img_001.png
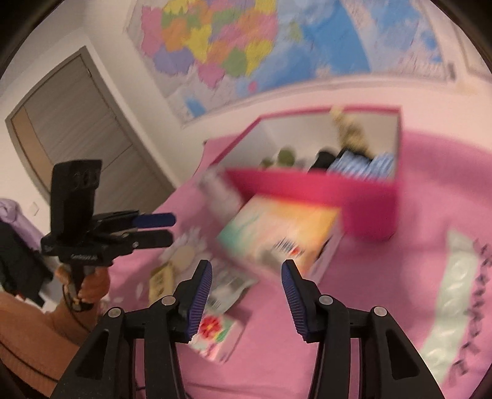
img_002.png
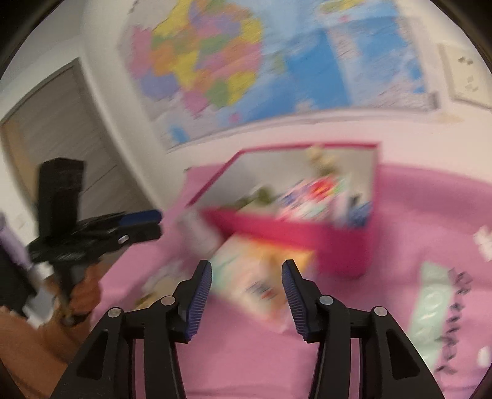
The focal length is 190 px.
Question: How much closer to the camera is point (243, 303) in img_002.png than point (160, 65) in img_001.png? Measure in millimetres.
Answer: 307 mm

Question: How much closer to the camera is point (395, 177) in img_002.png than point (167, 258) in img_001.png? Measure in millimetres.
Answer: 110 mm

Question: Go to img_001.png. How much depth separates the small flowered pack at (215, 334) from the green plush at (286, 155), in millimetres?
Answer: approx. 98 mm

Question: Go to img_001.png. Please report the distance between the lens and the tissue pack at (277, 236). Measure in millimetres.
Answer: approx. 190 mm

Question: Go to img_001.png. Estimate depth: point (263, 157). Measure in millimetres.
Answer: approx. 398 mm

